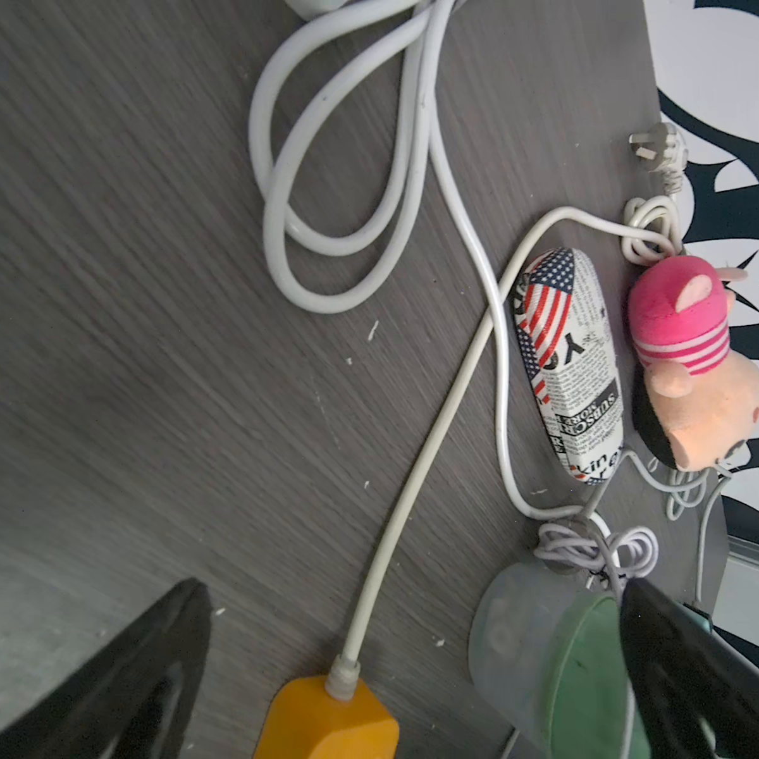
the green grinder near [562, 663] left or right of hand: right
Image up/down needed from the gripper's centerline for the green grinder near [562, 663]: down
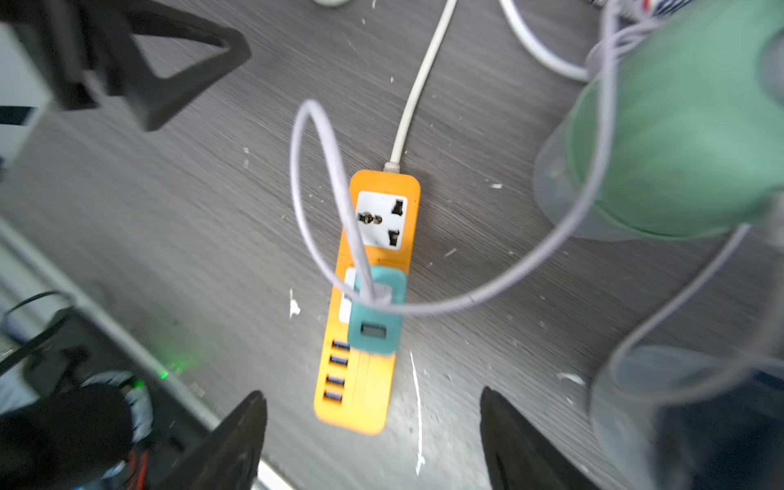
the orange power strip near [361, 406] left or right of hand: left
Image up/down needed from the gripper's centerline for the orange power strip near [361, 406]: down
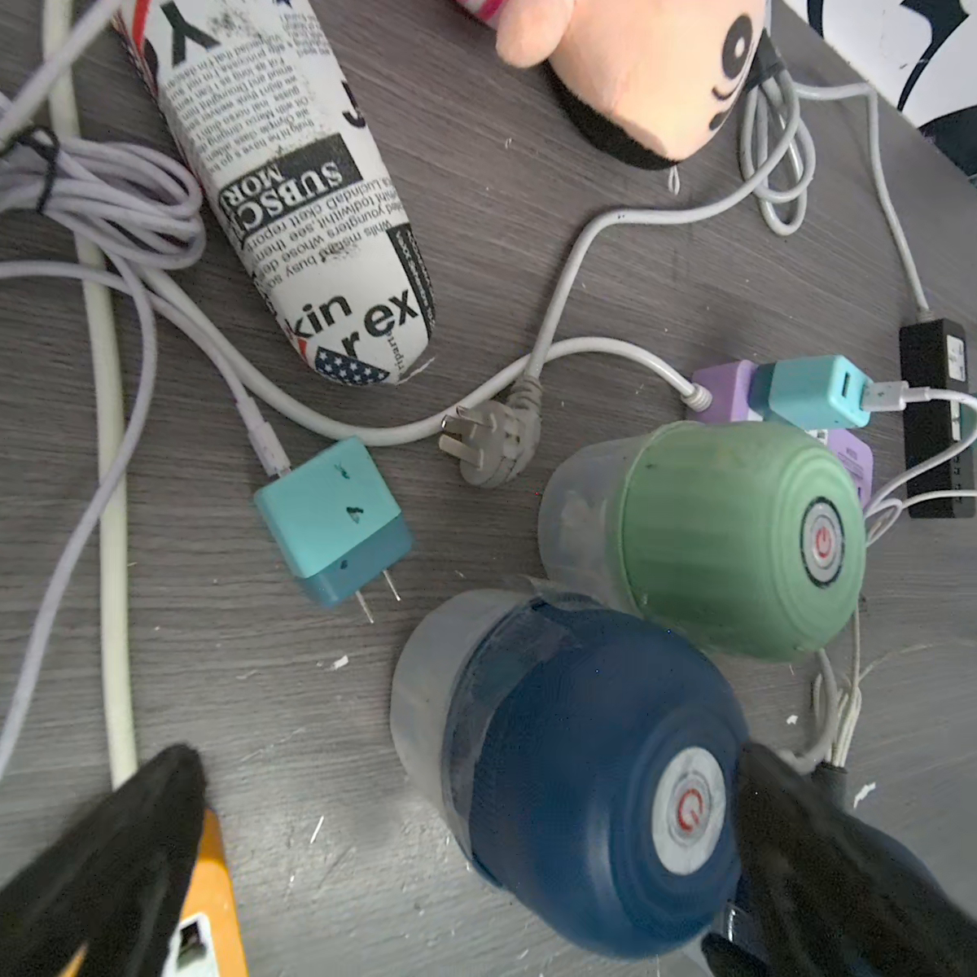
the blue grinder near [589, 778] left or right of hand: right
